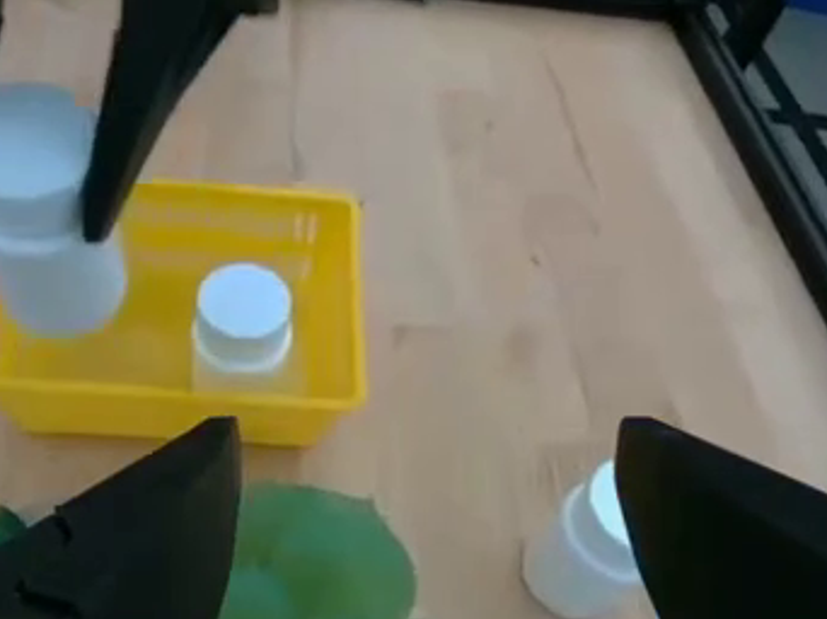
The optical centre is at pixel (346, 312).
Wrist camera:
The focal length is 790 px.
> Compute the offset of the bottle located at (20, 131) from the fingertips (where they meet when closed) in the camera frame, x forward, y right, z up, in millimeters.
(83, -91, 64)
